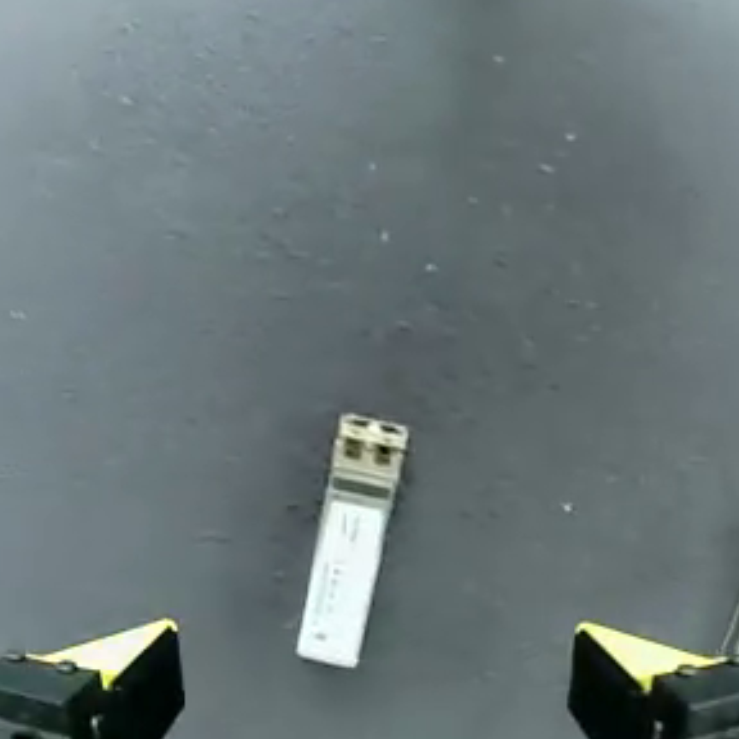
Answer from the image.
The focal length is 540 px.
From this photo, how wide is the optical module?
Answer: About 1.4 cm
